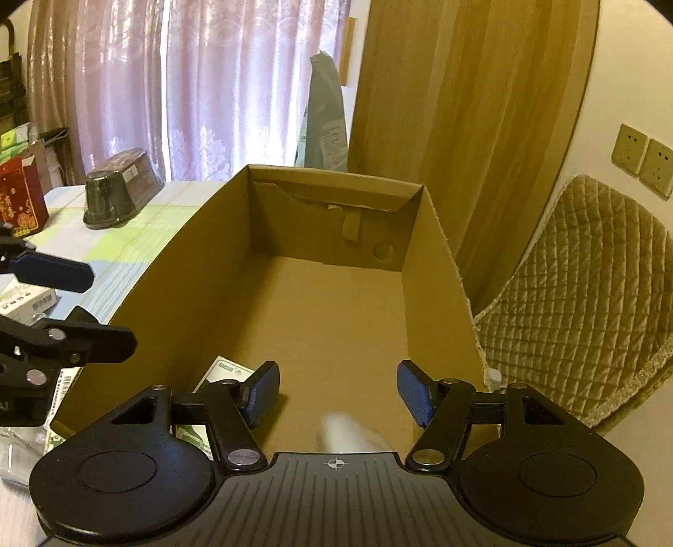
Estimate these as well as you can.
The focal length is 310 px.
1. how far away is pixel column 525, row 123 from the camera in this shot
approx. 19.7 inches
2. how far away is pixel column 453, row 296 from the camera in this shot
approx. 8.2 inches
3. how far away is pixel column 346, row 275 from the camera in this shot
approx. 15.8 inches
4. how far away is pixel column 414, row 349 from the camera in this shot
approx. 11.5 inches
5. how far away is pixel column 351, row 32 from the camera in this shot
approx. 25.4 inches
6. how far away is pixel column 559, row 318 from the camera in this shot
approx. 19.4 inches
